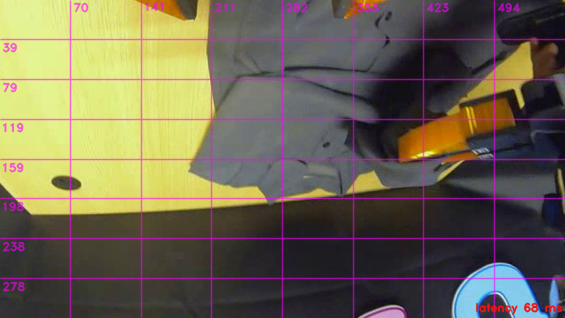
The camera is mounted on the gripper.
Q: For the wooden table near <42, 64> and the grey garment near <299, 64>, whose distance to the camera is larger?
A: grey garment
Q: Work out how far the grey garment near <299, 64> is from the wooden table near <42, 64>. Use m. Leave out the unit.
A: 0.274
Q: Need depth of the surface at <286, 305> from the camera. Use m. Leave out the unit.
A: 0.469
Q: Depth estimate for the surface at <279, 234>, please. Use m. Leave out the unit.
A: 0.588
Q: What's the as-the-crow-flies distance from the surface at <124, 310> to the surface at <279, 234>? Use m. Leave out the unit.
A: 0.332
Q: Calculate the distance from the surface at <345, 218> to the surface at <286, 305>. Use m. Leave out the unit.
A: 0.261
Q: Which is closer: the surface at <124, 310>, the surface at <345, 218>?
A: surface at <124, 310>
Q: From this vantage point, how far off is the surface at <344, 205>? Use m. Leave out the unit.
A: 0.682
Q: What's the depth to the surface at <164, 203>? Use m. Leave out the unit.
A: 0.544
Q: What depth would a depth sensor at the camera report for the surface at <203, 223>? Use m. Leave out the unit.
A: 0.573
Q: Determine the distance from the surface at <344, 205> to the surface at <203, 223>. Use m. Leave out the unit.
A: 0.313
